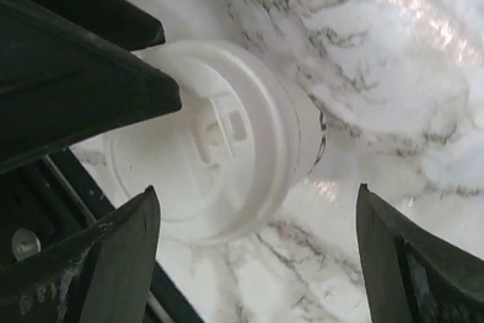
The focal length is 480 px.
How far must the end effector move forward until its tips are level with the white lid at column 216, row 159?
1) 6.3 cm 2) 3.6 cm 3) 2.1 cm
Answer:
2)
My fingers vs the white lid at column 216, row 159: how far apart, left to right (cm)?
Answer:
1.7 cm left
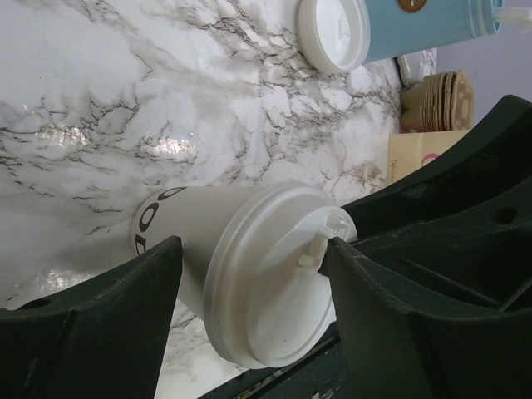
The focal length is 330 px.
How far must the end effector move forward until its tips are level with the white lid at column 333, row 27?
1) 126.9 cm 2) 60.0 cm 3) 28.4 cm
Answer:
3)
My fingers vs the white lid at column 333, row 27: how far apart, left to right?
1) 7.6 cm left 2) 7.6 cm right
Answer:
2)
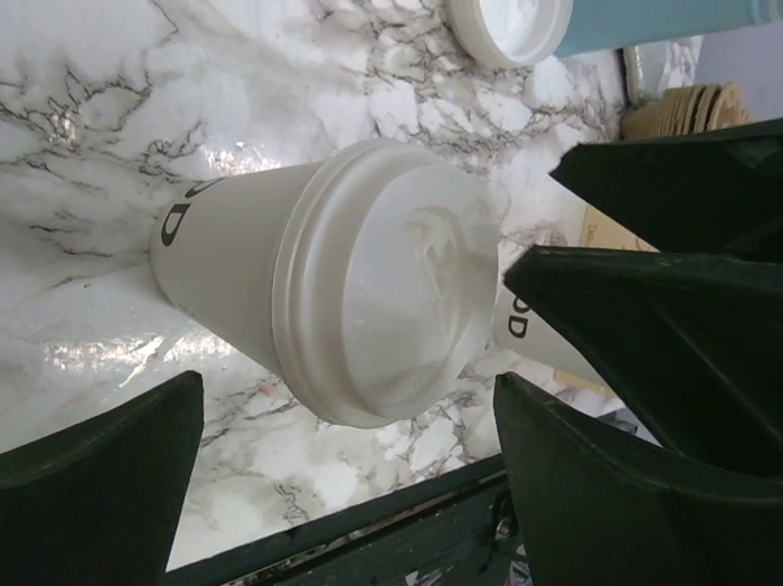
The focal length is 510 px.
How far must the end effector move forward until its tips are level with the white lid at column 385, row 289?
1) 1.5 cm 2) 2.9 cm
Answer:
1)
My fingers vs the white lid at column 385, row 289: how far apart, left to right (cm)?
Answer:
1.1 cm right
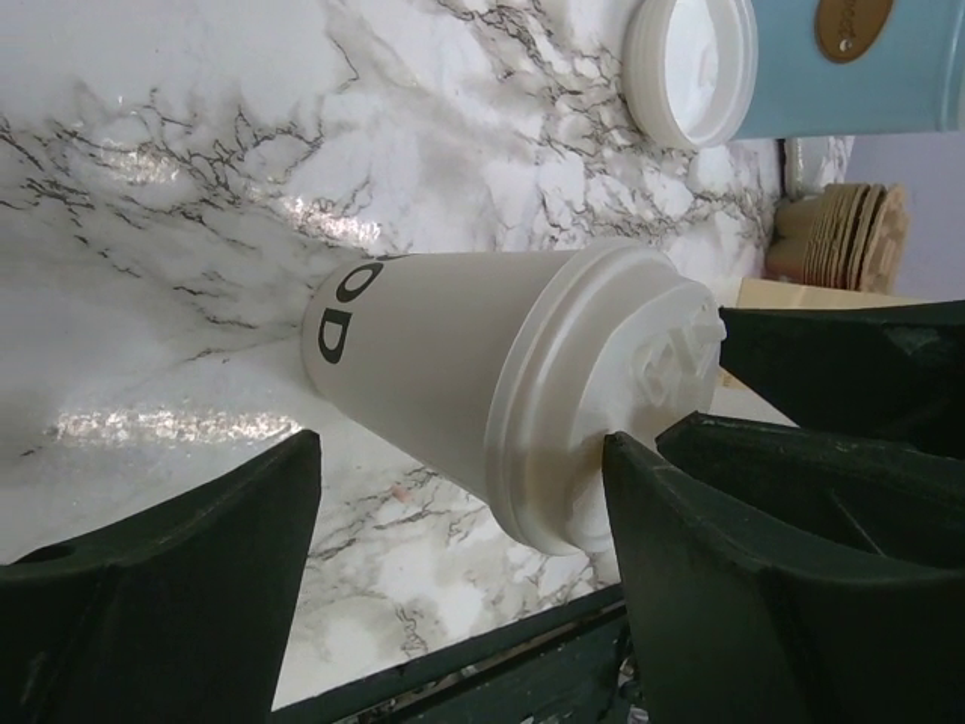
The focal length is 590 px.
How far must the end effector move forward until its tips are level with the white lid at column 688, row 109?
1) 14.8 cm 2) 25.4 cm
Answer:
2)
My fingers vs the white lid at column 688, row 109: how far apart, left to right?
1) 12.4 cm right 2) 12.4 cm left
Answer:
1)
